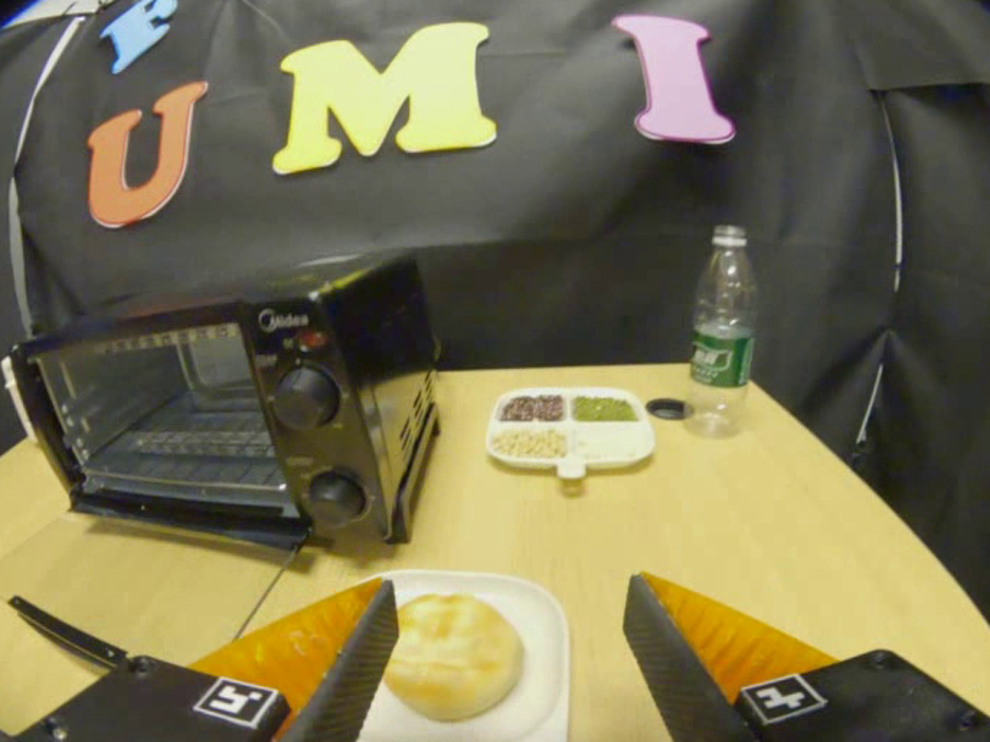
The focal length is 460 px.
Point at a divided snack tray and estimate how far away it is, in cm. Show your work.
Position in the image: (603, 444)
Endpoints: (487, 432), (652, 432)
Span in pixels = 652 - 487 = 165 px
True span ≈ 15.3 cm
Distance from the camera = focal length * true span / span in pixels = 460 * 15.3 / 165 = 42.7 cm
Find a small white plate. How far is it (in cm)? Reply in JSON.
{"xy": [513, 732], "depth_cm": 16.4}
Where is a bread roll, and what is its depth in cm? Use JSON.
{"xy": [456, 664], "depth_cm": 17.2}
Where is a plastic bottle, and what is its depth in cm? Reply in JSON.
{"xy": [724, 290], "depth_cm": 35.5}
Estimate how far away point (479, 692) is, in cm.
16.7
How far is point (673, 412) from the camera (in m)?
0.462
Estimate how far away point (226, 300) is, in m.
0.221
